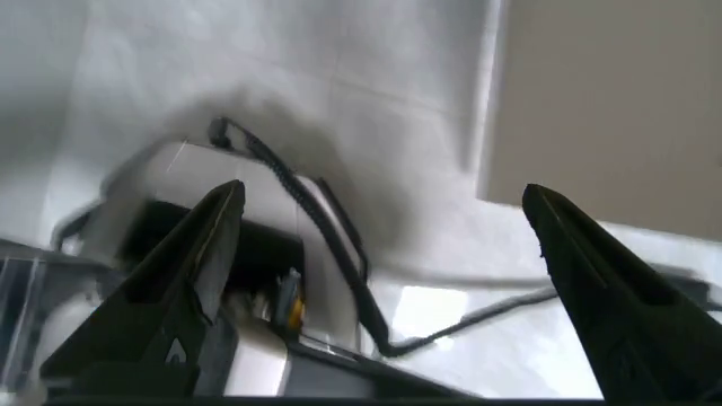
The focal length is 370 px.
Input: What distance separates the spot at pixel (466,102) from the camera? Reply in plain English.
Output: The estimated depth of the spot at pixel (466,102) from the camera is 770 mm.
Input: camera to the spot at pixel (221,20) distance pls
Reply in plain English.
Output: From the look of it, the spot at pixel (221,20) is 819 mm from the camera.
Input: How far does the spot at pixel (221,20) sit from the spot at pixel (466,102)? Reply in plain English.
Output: Taking depth into account, the spot at pixel (466,102) and the spot at pixel (221,20) are 566 mm apart.
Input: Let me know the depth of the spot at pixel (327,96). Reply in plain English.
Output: From the lens, the spot at pixel (327,96) is about 798 mm away.
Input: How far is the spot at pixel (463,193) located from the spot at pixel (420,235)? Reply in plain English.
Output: The direct distance between the spot at pixel (463,193) and the spot at pixel (420,235) works out to 125 mm.
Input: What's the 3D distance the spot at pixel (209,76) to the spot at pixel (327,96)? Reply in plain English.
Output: Going straight from the spot at pixel (209,76) to the spot at pixel (327,96) covers 274 mm.
